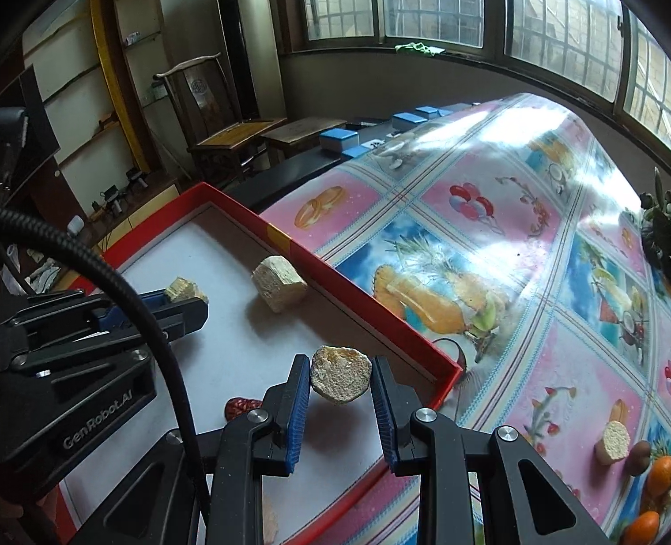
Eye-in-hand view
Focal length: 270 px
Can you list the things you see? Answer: I see black gripper jaws, a red-rimmed white tray, pale dried chunks, a wrinkled red fruit, a colourful patterned cloth, orange fruits, a wooden chair, shelves and windows.
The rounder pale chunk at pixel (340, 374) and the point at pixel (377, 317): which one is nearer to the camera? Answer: The rounder pale chunk.
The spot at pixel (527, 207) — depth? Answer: 218 millimetres.
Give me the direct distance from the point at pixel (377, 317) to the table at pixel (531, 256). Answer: 163 millimetres.
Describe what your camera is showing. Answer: A black gripper holds a round pale chunk over a white tray with a red rim, beside a shiny cloth printed with fruit, in a room with a wooden chair and barred windows.
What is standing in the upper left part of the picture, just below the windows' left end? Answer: It is a dark wooden chair with a tall back.
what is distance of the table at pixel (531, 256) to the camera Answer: 192 millimetres.
